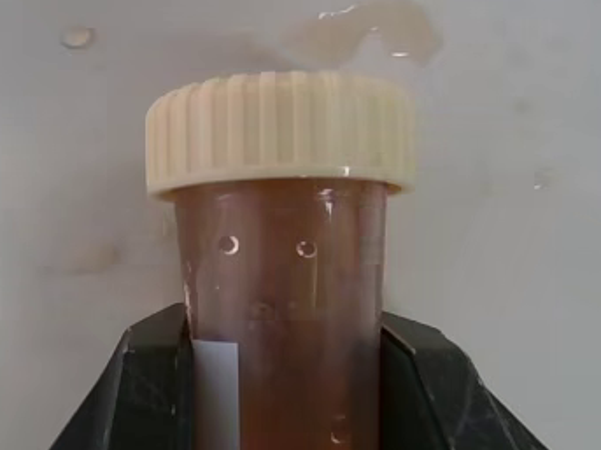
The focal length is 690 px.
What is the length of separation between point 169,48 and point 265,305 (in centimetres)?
5.8

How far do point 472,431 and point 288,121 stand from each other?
0.122ft

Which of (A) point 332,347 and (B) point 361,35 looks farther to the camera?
(B) point 361,35

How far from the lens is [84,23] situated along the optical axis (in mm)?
115

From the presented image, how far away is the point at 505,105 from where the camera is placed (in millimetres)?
121

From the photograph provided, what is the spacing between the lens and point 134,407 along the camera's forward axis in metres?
0.07

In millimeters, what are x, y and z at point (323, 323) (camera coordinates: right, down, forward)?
(2, 11, 78)

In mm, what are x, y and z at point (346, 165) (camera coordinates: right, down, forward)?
(5, -6, 77)

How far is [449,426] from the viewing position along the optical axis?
6.9 centimetres

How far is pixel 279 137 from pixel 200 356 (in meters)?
0.03

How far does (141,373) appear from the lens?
0.238ft

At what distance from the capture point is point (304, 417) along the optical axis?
76 millimetres

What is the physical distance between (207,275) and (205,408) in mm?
16

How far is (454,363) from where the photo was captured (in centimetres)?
7.9

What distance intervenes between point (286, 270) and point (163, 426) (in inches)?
0.87

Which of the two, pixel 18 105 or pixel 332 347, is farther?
pixel 18 105

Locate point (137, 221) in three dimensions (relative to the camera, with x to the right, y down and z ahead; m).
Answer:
(-0.027, -0.001, 0.111)

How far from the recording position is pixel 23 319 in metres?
0.11

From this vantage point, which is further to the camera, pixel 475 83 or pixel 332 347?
pixel 475 83

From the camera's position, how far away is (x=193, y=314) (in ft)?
0.27
